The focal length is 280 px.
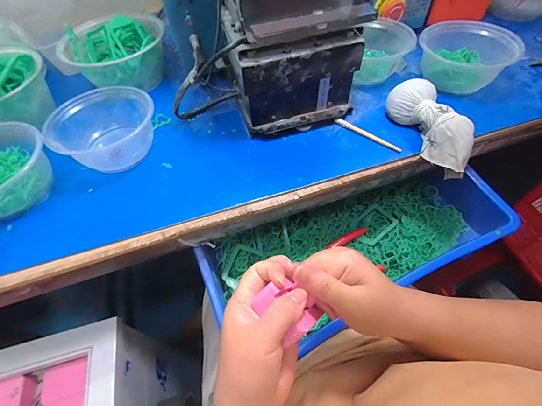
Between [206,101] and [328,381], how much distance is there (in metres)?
0.429

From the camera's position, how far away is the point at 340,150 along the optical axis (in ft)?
1.286

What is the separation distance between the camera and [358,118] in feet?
1.395

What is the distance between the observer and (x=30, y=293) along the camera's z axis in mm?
336

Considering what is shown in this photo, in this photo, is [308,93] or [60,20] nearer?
[308,93]

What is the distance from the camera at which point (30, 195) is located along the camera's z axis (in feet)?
1.141

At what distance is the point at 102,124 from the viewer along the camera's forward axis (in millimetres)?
424

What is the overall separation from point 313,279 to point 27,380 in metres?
0.472

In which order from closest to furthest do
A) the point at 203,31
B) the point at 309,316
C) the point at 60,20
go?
1. the point at 309,316
2. the point at 203,31
3. the point at 60,20

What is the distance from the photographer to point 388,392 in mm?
219

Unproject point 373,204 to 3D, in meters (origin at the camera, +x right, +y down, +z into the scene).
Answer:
(0.174, 0.002, 0.481)

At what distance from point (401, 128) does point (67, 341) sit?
1.893ft

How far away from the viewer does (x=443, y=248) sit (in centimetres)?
45.0

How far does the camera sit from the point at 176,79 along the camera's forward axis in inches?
20.49

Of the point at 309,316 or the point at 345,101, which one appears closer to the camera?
the point at 309,316

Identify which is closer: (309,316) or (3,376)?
(309,316)

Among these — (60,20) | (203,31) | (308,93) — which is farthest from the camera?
(60,20)

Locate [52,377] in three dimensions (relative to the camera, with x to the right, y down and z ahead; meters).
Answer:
(-0.317, 0.254, 0.411)

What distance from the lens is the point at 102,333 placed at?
0.418m

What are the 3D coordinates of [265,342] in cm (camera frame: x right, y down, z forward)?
(-0.4, 9.8, 19.8)

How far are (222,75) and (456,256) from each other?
0.467 meters

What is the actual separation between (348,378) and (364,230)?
0.229 m

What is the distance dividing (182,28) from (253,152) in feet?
0.729
